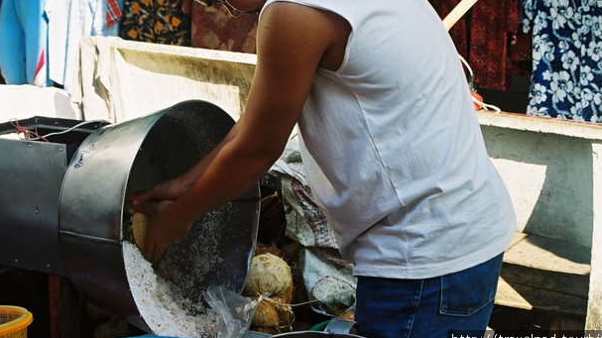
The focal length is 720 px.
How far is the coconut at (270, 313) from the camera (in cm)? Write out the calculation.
Endpoints: (252, 318), (294, 318)
Physical size ≈ 16.7 cm
Apparent size = 294 − 252 = 42 px
Distance = focal length × physical size ÷ apparent size = 720 × 16.7 ÷ 42 = 286.3 cm
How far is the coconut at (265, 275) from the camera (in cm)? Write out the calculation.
Endpoints: (268, 252), (268, 296)
Physical size ≈ 17.7 cm
Apparent size = 296 − 252 = 44 px
Distance = focal length × physical size ÷ apparent size = 720 × 17.7 ÷ 44 = 289.6 cm
